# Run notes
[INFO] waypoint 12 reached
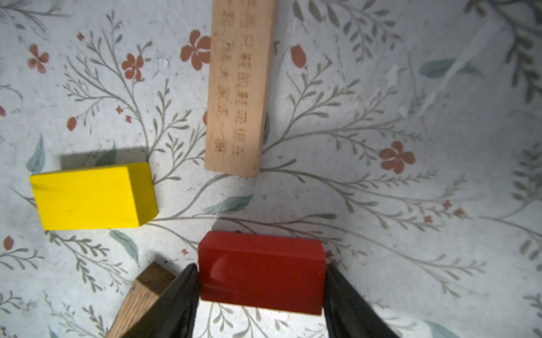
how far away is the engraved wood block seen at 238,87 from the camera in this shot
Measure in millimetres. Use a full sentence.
The engraved wood block seen at 238,87 lies at roughly 79 millimetres from the camera.

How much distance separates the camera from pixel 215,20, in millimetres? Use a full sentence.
Seen from the camera, pixel 215,20 lies at a depth of 76 millimetres.

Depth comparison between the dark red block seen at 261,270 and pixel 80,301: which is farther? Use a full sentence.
In this photo, of the dark red block seen at 261,270 and pixel 80,301, the more distant one is pixel 80,301.

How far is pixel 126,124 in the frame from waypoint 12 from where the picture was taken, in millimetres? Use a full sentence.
Pixel 126,124 in the frame from waypoint 12 lies at roughly 104 millimetres from the camera.

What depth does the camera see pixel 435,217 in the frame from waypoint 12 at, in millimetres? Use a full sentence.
Measured from the camera, pixel 435,217 in the frame from waypoint 12 is 90 millimetres away.

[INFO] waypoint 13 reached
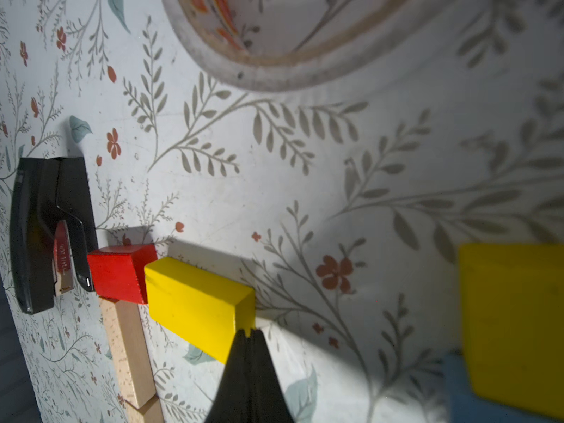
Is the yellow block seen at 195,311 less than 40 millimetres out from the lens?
No

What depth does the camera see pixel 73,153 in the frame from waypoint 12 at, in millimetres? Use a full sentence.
Pixel 73,153 in the frame from waypoint 12 lies at roughly 111 millimetres from the camera.

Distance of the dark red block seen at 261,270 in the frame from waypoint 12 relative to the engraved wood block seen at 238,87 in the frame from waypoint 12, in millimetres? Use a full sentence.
A straight line from the engraved wood block seen at 238,87 in the frame from waypoint 12 to the dark red block seen at 261,270 in the frame from waypoint 12 would be 76 millimetres long.

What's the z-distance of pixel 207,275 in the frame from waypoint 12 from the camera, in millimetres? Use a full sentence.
The distance from the camera to pixel 207,275 in the frame from waypoint 12 is 91 millimetres.

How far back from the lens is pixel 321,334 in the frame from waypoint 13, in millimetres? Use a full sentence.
The z-distance from the camera to pixel 321,334 in the frame from waypoint 13 is 95 millimetres.

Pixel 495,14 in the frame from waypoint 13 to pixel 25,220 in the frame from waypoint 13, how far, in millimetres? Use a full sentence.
The real-world distance between pixel 495,14 in the frame from waypoint 13 and pixel 25,220 in the frame from waypoint 13 is approximately 225 millimetres.

